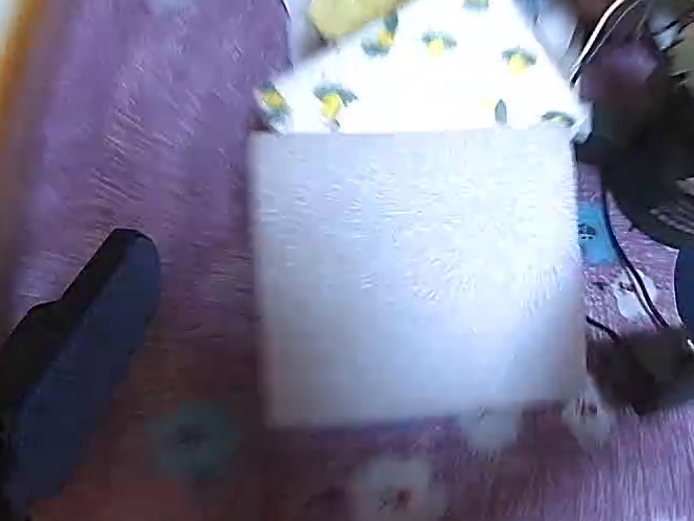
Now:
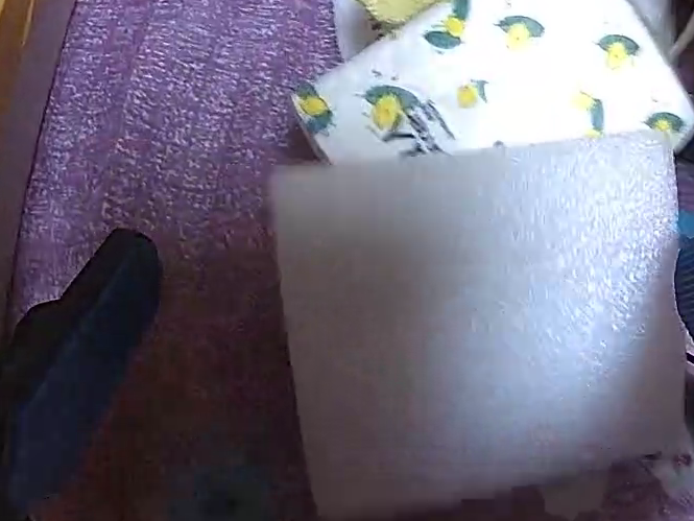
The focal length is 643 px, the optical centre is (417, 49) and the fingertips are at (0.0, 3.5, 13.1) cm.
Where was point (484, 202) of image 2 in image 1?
[406, 173]
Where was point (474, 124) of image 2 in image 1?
[400, 117]
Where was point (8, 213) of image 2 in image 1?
[10, 202]
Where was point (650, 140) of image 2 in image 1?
[549, 133]
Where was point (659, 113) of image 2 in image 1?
[552, 111]
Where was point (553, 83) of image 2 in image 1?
[465, 87]
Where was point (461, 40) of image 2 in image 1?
[390, 50]
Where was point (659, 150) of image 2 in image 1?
[557, 142]
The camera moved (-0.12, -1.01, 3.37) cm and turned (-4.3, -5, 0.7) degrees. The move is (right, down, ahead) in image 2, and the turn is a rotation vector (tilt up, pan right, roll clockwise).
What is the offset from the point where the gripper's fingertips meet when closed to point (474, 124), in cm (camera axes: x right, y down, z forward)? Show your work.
In image 1: (400, 117)
Lens distortion: small
Corrected for the turn = (400, 117) rotated by (4.3, 5, -0.7) degrees = (457, 68)
Shift in y = 68 - 124 = -56 px
Pixels from centre = 68 - 49 = 19 px
Depth = (focal length · move down - pixels from centre · move ahead) / shift = (643 · (-1.01) - 19 · 3.37) / (-56) = (-649.43 - 64.03) / (-56) = -713.46 / (-56) = 12.7 cm
Right of the camera = (x - centre x) · depth / focal length = (474 - 417) · 12.7 / 643 = 1.1 cm
Down from the camera = (y - centre y) · depth / focal length = (124 - 49) · 12.7 / 643 = 1.5 cm
Offset = (right, down, depth) - fingertips = (1.1, 1.5, 12.7) - (0.0, 3.5, 13.1) = (1.1, -2.0, -0.4) cm
Between the fingers? no
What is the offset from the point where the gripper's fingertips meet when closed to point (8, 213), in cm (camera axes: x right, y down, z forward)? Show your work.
In image 1: (10, 202)
Lens distortion: large, but it has little effect on this depth
Corrected for the turn = (10, 202) rotated by (4.3, 5, -0.7) degrees = (91, 150)
Shift in x = 91 - 8 = 83 px
Pixels from centre = 91 - 417 = -326 px
Depth = (focal length · move right - pixels from centre · move ahead) / shift = (643 · (-0.12) - (-326) · 3.37) / 83 = (-77.16 - (-1098.62)) / 83 = 1021.46 / 83 = 12.3 cm
Right of the camera ≈ -9.4 cm
Down from the camera ≈ 3.8 cm
Offset = (right, down, depth) - fingertips = (-9.4, 3.8, 12.3) - (0.0, 3.5, 13.1) = (-9.4, 0.3, -0.8) cm
Between the fingers? no
